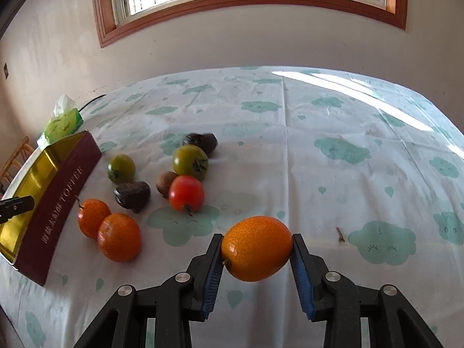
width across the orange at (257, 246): 4cm
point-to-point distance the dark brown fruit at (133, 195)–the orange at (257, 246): 13cm
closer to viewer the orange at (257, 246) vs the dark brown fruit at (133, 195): The orange
